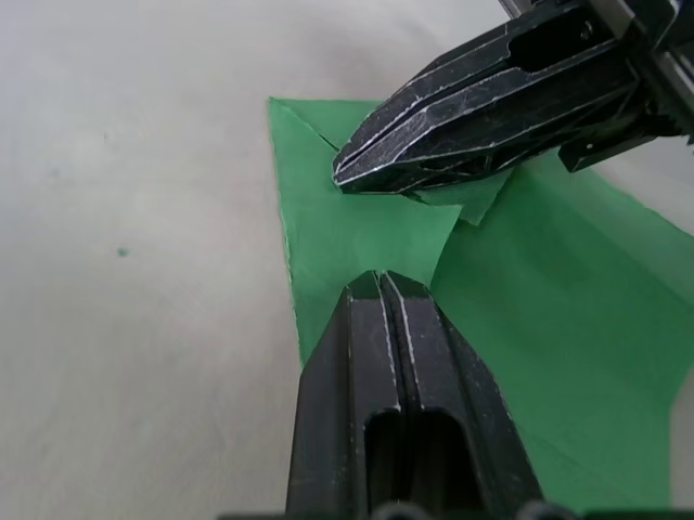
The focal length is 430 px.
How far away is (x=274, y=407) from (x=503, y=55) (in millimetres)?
99

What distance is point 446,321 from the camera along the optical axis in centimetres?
7.5

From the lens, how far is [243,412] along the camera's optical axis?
93 millimetres

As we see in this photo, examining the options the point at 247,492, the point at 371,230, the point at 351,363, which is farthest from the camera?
the point at 371,230

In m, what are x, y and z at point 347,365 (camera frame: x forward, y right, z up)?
(0.062, 0.000, -0.015)

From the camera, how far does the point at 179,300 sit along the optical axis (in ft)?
0.326

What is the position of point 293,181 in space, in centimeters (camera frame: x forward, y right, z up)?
(12.4, -1.6, 2.3)

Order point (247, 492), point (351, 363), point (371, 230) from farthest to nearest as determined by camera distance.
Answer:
point (371, 230)
point (247, 492)
point (351, 363)

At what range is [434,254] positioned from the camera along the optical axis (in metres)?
0.120

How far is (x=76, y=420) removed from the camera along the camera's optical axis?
0.270 feet

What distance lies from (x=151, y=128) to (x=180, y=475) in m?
0.095

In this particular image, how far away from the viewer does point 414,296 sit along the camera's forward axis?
74mm

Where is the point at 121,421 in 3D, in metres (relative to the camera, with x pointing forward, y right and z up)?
(0.085, -0.045, -0.033)

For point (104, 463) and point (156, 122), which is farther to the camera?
point (156, 122)

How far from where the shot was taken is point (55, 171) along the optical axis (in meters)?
0.108

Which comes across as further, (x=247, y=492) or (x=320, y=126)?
(x=320, y=126)

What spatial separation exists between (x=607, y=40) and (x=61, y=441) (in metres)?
0.147

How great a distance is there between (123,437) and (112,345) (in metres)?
0.019

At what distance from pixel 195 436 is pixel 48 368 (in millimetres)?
32

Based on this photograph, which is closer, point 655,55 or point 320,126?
point 655,55

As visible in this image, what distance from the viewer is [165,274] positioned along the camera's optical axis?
4.00 inches

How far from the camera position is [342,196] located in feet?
0.406

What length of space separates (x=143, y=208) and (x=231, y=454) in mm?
64
